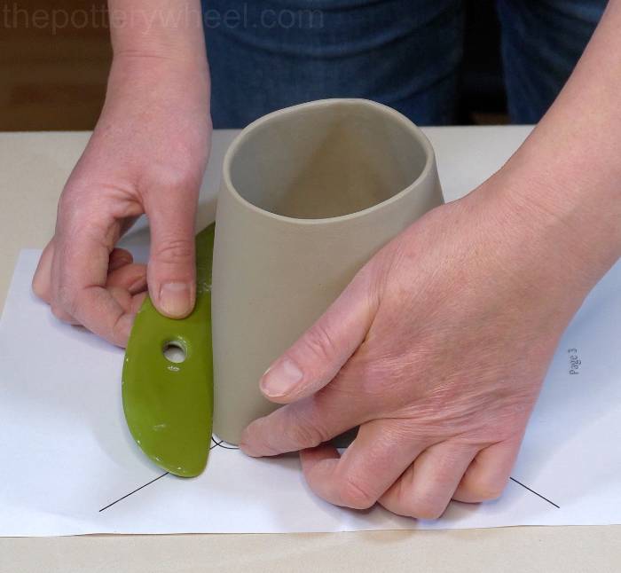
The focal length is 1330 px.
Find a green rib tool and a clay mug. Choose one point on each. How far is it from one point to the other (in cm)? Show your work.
Green rib tool: at (172, 382), depth ~ 49.3 cm
Clay mug: at (302, 230), depth ~ 42.4 cm
Gap across the image ~ 7.3 cm
Depth gap = 49.3 - 42.4 = 6.9 cm
Distance = sqrt(gap across the image**2 + depth gap**2) = sqrt(7.3**2 + 6.9**2) = 10.0 cm
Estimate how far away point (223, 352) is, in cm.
47.6
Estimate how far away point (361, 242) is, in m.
0.436
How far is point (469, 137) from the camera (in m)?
0.621
